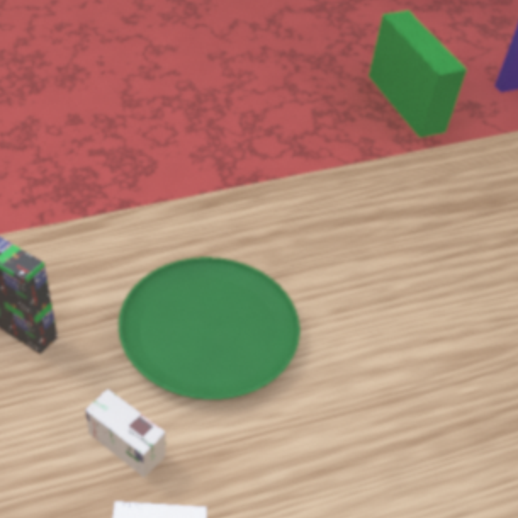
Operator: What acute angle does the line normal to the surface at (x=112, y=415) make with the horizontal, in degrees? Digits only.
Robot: 89
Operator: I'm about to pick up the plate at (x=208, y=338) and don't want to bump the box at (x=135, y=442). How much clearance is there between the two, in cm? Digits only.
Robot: 4.4
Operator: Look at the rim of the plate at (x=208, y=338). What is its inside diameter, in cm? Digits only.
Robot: 17.2
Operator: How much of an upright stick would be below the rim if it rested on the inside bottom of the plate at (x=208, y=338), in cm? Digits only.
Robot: 1.1
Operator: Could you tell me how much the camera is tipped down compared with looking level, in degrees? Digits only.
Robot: 46
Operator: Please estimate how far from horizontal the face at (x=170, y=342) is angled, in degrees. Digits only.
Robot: 0
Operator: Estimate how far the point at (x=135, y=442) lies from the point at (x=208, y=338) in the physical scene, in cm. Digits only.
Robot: 15.8
